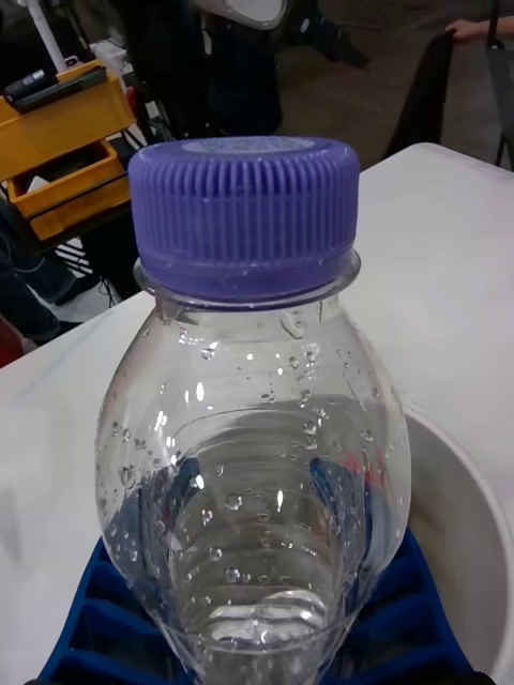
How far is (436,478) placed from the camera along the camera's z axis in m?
0.283

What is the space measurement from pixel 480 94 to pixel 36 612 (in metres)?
3.437

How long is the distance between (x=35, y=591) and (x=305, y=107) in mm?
3450

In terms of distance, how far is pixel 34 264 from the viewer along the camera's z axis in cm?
175.3

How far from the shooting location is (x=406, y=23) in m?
4.070

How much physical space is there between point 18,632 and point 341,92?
3693 mm

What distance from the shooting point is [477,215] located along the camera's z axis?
0.742 metres

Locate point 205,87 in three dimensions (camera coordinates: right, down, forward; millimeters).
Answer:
(-132, -717, 1154)

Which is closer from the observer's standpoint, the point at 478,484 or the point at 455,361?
the point at 478,484

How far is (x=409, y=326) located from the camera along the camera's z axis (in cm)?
61.8

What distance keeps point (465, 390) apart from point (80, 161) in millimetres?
1056

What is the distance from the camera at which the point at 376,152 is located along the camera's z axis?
8.195 feet

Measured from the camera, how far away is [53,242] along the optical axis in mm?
1043

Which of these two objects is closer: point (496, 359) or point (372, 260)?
point (496, 359)

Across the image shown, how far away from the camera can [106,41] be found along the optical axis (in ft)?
9.592

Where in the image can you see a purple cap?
(244, 214)

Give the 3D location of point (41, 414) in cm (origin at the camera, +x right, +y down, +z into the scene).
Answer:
(-33.6, 11.0, 66.4)

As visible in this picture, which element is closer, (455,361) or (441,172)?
(455,361)
